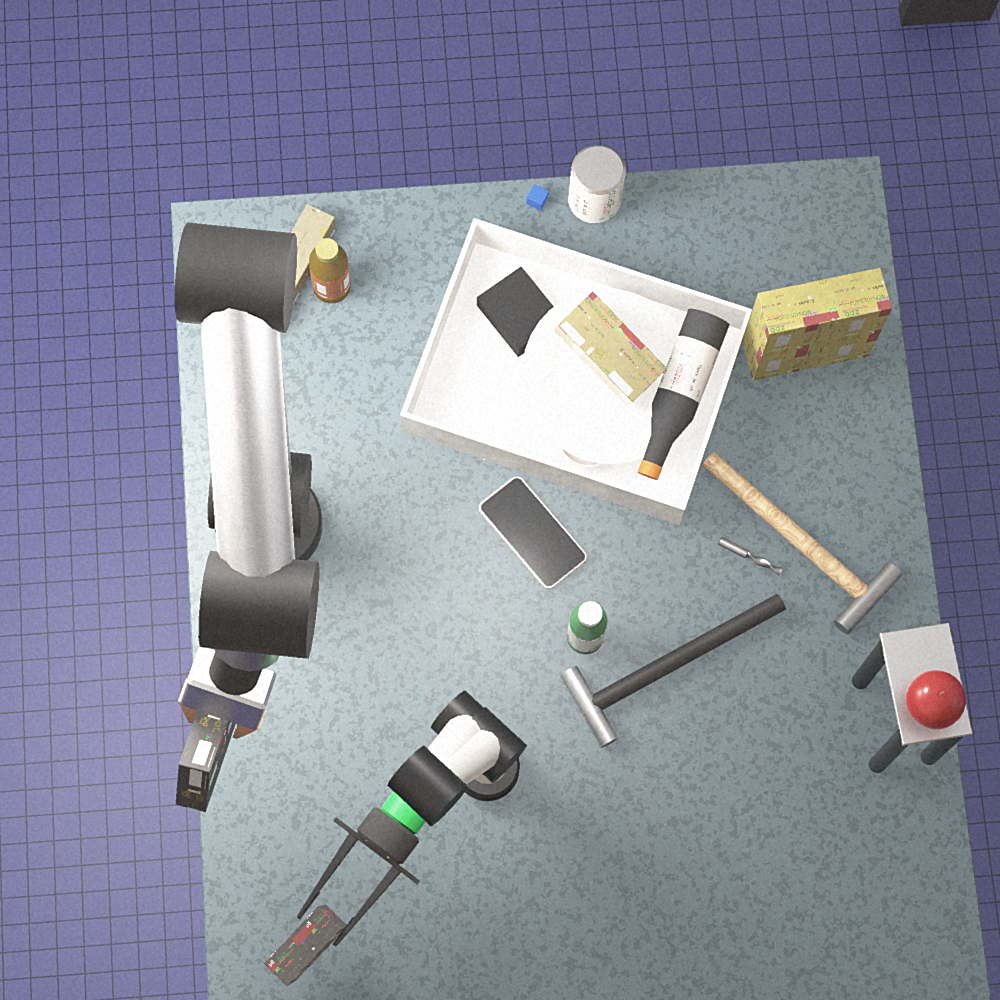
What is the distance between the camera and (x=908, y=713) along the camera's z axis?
10.026ft

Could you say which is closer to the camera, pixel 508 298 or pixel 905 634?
pixel 905 634

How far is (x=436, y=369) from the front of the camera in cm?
340.7

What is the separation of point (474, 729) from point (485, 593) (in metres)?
0.323

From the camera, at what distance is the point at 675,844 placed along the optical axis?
323.5 cm

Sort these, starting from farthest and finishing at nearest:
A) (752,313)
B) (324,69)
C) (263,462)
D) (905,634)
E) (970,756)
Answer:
(324,69) > (970,756) > (752,313) > (905,634) > (263,462)

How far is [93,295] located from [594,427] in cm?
129.3

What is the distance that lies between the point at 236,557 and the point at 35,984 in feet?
5.017

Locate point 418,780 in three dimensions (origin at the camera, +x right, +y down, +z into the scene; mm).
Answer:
(-95, 325, 2870)

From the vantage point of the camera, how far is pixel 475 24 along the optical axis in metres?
4.455

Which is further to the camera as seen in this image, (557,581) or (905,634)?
(557,581)

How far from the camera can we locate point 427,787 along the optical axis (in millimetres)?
2868

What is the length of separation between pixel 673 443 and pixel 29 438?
1338 millimetres

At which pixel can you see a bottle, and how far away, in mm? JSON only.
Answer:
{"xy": [682, 385], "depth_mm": 3296}

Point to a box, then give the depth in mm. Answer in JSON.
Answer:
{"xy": [816, 323], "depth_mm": 3236}

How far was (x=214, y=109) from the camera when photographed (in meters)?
4.400

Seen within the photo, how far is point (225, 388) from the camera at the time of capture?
2690mm

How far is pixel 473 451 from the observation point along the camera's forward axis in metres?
3.357

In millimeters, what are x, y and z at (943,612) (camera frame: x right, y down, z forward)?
(748, 190, 4169)
